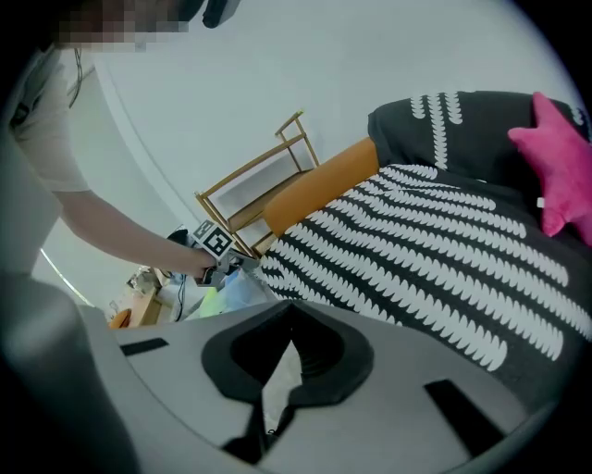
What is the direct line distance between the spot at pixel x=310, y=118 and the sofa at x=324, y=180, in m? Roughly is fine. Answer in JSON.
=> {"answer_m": 0.72}
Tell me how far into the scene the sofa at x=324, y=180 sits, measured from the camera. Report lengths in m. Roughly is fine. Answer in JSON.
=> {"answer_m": 0.43}
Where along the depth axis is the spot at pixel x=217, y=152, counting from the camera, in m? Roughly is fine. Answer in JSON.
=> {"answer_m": 0.81}
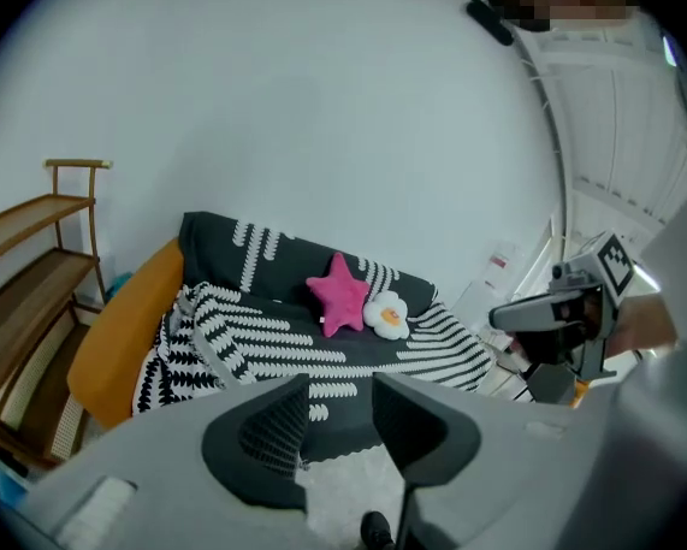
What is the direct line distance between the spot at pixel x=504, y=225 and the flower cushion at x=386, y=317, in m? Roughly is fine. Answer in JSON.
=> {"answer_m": 1.61}
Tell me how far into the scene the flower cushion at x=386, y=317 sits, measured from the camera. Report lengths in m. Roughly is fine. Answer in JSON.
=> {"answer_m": 0.97}
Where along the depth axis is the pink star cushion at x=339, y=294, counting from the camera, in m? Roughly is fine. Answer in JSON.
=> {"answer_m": 0.77}
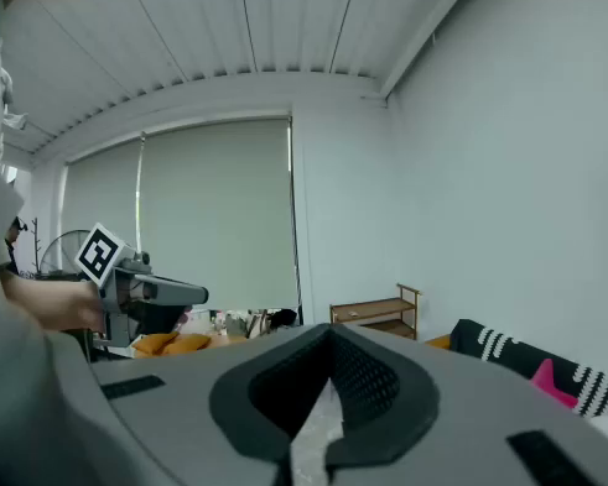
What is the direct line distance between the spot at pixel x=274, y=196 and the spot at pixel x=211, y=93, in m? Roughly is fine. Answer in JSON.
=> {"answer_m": 1.34}
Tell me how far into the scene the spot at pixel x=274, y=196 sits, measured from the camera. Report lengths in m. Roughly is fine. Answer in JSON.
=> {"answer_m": 1.81}
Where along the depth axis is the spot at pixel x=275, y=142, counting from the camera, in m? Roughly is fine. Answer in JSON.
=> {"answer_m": 1.81}
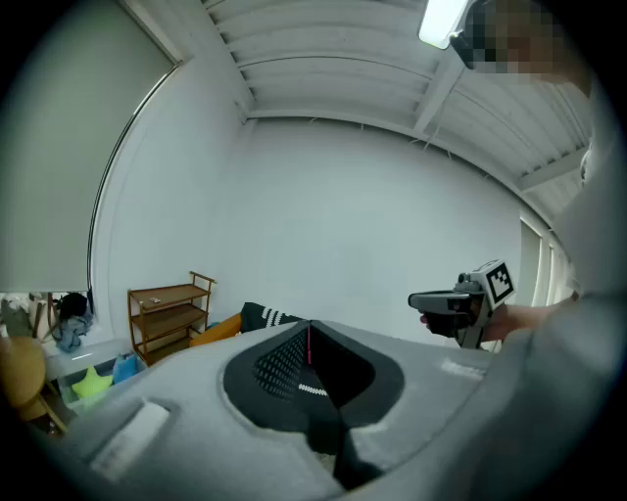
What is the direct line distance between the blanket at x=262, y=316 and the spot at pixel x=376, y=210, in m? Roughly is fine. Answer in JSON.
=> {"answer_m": 1.51}
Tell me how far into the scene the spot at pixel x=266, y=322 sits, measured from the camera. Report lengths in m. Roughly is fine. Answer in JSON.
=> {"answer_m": 1.27}
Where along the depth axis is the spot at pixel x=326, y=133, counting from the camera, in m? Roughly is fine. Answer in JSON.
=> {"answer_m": 1.49}
